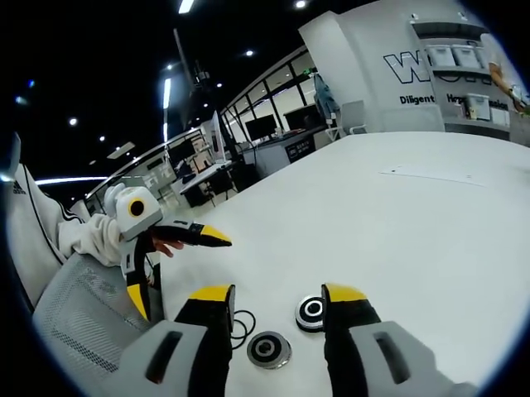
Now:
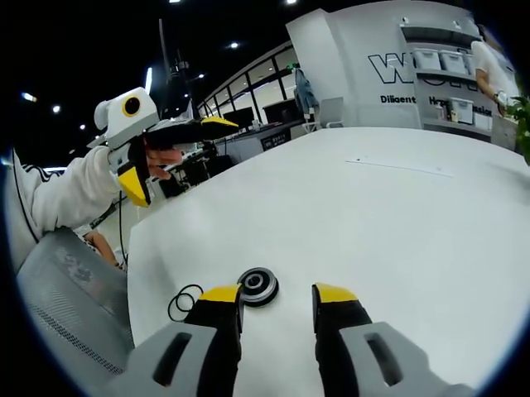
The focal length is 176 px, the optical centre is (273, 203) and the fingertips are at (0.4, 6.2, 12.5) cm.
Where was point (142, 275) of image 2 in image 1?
[174, 293]
